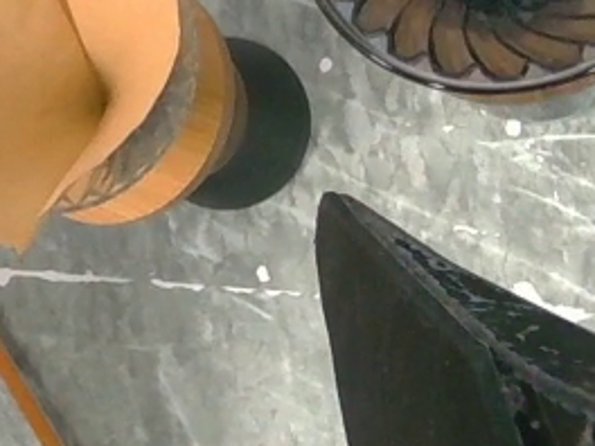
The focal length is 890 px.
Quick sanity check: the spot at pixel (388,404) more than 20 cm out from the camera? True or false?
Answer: False.
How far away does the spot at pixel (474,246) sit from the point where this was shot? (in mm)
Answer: 438 mm.
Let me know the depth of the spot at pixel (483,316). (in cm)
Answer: 10.5 cm.
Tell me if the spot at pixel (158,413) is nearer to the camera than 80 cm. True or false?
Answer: True.
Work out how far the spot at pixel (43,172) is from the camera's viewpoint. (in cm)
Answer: 28.7 cm.
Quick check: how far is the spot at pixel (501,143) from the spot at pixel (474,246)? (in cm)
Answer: 5.0 cm.
